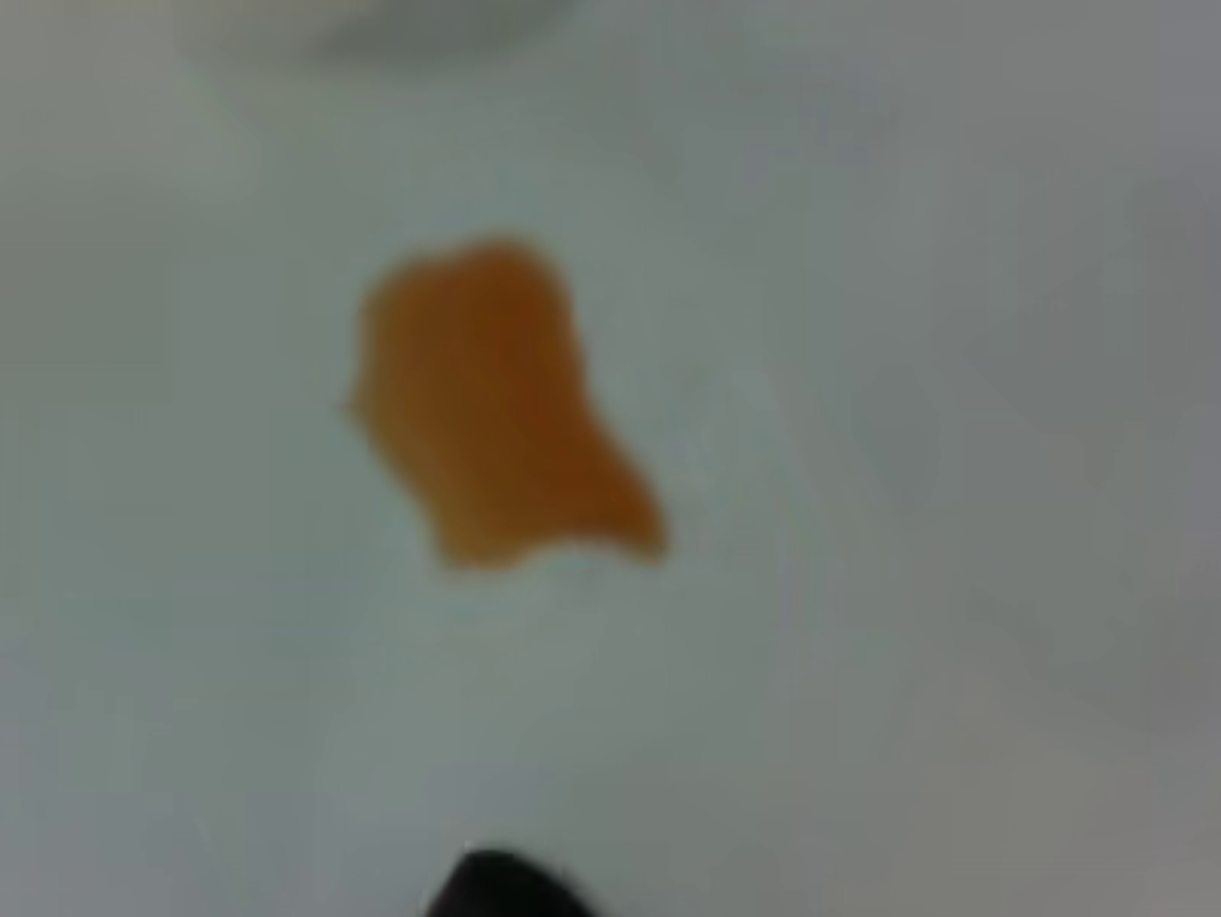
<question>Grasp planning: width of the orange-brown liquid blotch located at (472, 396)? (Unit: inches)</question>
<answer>1.3in</answer>
